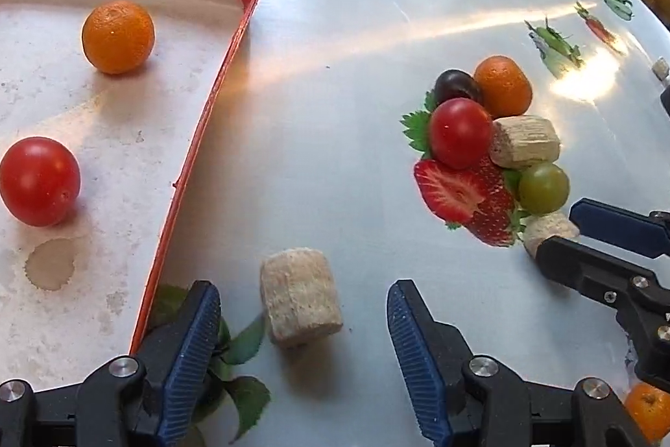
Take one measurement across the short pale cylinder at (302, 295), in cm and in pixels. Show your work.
Real size ≈ 2.3 cm
Edges: (262, 304), (336, 288)
Apparent size = √((336 − 262)² + (304 − 288)²) = 76 px
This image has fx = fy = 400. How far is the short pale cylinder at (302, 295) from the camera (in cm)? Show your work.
Depth = focal length × real size ÷ apparent size = 400 × 2.3 ÷ 76 = 12.1 cm
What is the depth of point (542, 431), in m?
0.061
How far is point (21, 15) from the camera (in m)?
0.181
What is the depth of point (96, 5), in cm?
19.4
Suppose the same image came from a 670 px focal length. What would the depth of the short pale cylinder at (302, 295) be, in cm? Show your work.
Depth = focal length × real size ÷ apparent size = 670 × 2.3 ÷ 76 = 20.3 cm
